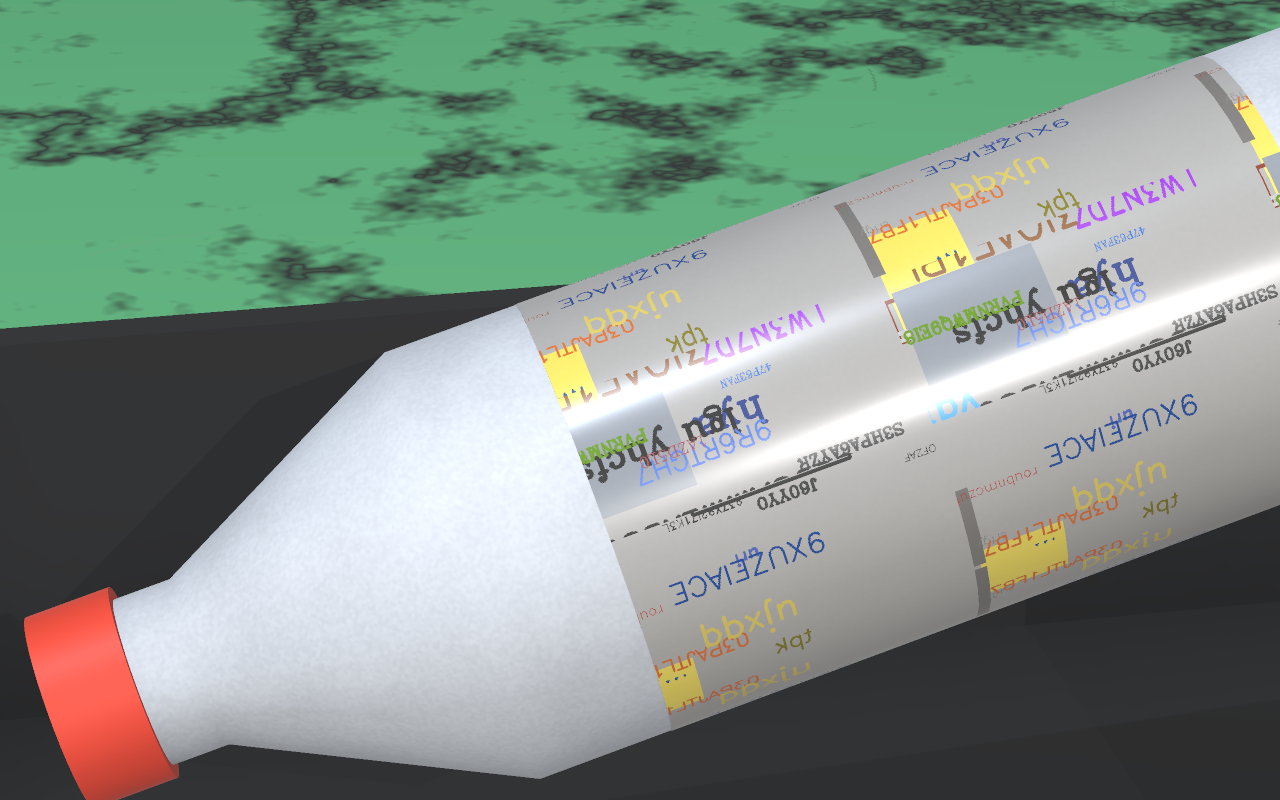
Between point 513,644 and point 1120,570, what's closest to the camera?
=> point 513,644
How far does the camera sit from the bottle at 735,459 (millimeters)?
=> 512
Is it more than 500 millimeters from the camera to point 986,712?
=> yes
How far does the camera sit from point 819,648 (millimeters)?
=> 528
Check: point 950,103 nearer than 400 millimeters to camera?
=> no
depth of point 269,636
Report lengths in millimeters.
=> 522
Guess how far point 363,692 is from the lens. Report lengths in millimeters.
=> 521
